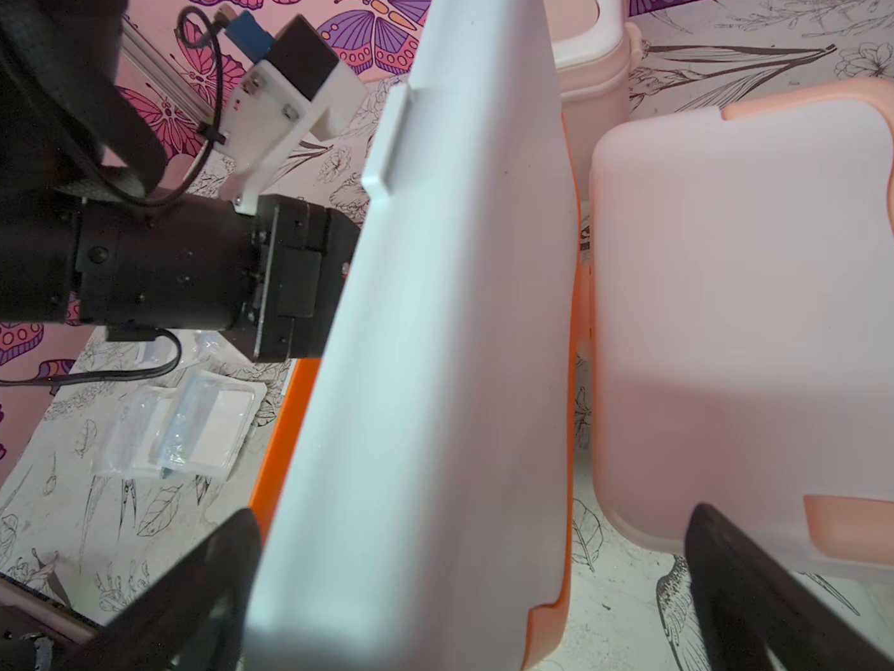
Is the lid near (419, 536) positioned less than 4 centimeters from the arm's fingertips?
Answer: yes
